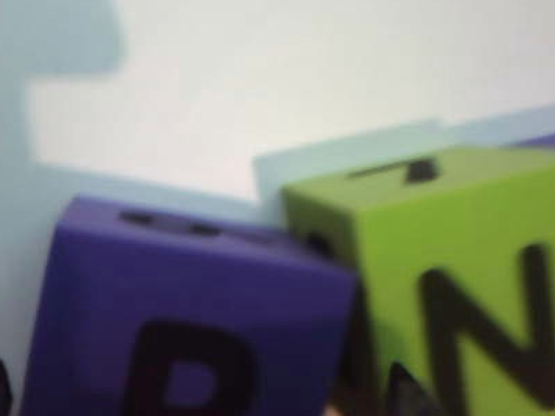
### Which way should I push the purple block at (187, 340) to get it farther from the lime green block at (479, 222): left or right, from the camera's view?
left

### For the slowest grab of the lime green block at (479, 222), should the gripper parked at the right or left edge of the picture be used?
left

